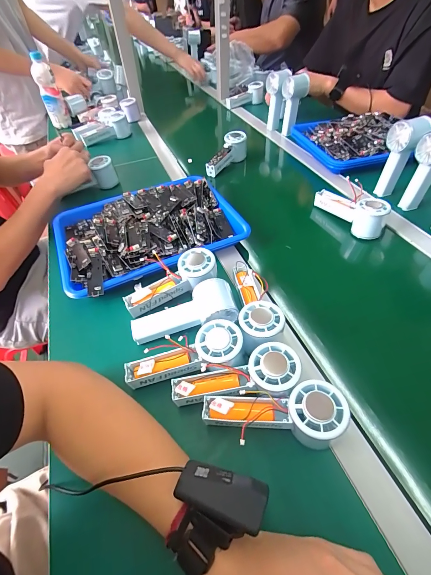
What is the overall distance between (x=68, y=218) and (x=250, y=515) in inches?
23.18

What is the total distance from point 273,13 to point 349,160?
50.04 inches

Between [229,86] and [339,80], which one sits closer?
[339,80]

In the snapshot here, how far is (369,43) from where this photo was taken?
36.27 inches

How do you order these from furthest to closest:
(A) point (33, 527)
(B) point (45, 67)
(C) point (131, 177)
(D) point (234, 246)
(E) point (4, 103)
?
(E) point (4, 103)
(B) point (45, 67)
(C) point (131, 177)
(D) point (234, 246)
(A) point (33, 527)

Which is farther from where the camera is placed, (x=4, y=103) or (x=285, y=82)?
(x=4, y=103)

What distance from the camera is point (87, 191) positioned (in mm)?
709

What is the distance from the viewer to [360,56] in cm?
96.7

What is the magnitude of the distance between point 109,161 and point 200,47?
4.034ft

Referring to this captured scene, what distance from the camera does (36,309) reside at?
738 mm

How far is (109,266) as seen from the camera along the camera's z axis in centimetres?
46.1

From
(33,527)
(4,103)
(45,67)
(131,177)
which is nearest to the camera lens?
(33,527)

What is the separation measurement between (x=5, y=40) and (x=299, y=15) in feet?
4.006

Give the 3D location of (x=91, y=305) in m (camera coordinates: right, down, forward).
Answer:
(-0.214, 0.031, 0.487)

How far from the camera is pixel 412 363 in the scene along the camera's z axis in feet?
3.352

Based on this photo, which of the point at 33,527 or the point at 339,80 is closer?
the point at 33,527

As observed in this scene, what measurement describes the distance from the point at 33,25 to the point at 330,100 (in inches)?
47.11

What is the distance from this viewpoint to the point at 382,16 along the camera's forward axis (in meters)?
0.849

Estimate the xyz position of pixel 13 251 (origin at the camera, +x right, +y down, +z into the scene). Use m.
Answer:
(-0.407, -0.072, 0.567)

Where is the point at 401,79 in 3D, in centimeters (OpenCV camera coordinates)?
(56.3, -62.9, 85.1)

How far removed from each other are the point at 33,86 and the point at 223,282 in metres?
1.135

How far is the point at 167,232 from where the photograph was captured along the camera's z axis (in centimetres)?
50.7

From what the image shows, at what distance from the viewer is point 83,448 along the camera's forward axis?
0.260m
